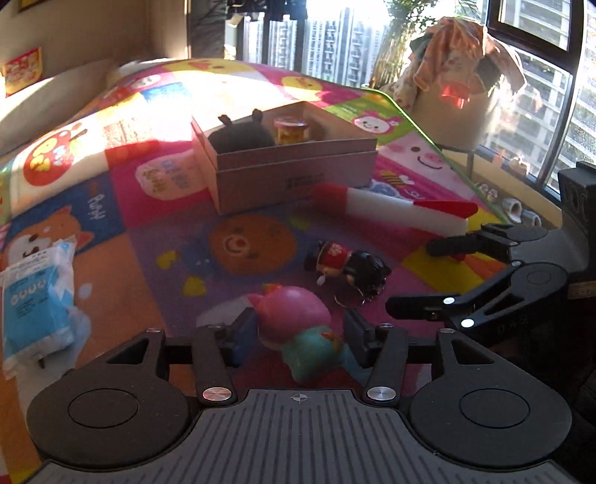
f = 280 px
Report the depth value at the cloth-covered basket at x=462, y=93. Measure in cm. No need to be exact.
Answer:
76
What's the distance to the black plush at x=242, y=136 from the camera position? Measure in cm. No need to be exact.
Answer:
31
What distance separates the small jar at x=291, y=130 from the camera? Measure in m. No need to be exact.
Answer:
0.40
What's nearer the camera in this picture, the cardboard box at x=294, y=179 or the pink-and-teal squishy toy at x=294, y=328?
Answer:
pink-and-teal squishy toy
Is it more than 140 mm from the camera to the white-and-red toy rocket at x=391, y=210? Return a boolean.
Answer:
True
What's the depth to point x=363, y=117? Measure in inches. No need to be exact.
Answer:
22
